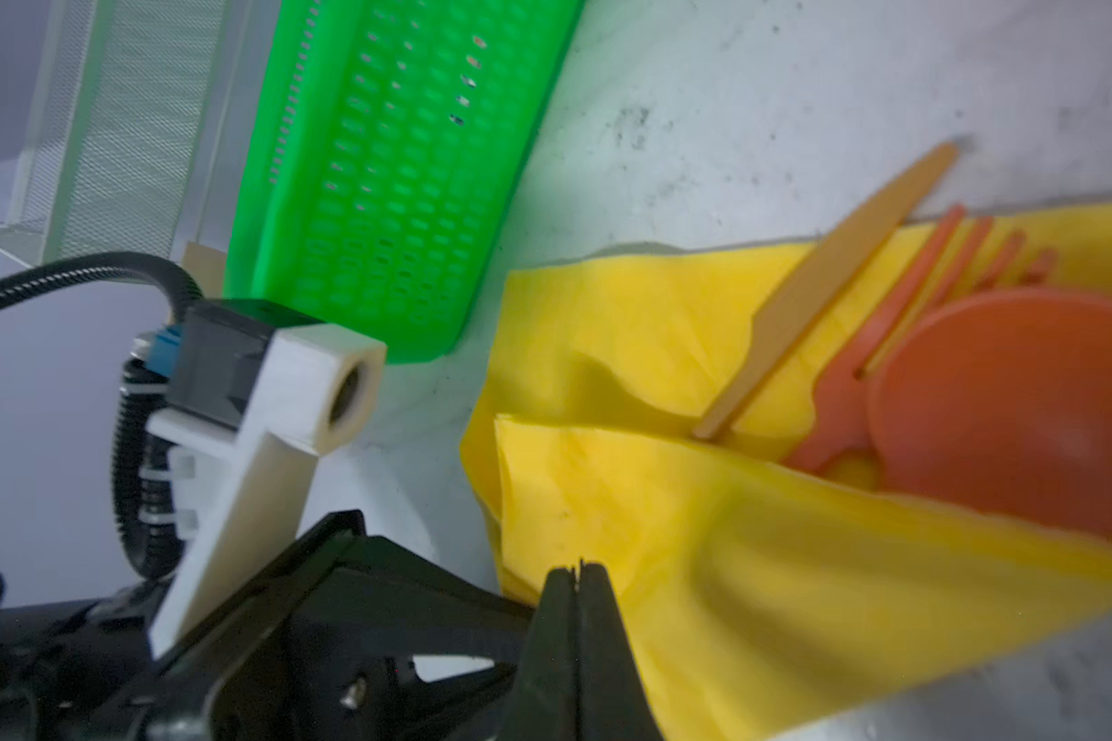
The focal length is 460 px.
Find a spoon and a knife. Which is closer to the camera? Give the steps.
Spoon: pixel (1050, 412), depth ~ 7.5 cm
Knife: pixel (826, 287), depth ~ 10.8 cm
Depths: 7.5 < 10.8
Answer: spoon
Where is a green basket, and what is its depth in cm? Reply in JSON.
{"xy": [387, 144], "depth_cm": 17.5}
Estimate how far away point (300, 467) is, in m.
0.149
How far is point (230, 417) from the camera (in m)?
0.125
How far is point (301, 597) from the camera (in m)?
0.131
